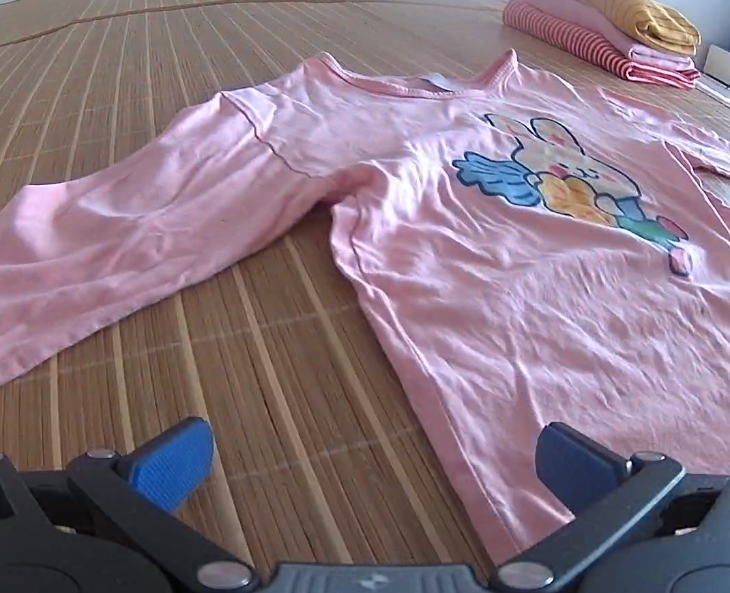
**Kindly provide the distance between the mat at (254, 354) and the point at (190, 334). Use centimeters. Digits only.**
2.6

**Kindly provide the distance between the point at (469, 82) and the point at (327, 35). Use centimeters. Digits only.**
21.3

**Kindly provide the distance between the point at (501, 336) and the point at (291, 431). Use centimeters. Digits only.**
8.6

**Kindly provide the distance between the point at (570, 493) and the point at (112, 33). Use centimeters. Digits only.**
67.9

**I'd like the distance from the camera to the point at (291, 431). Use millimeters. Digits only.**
156

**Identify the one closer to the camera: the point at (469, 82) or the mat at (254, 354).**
mat at (254, 354)

